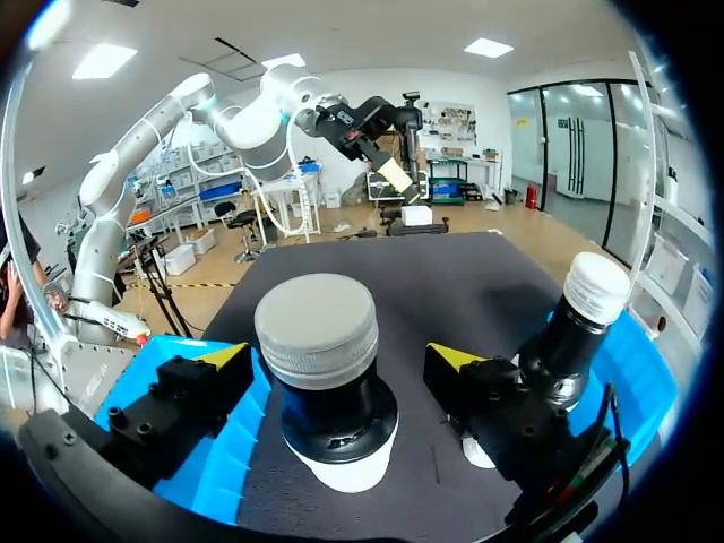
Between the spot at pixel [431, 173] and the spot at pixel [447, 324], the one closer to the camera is the spot at pixel [447, 324].
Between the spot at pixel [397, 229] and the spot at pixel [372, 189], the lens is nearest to the spot at pixel [397, 229].
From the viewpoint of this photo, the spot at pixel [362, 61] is two hundred ninety-four centimetres away.
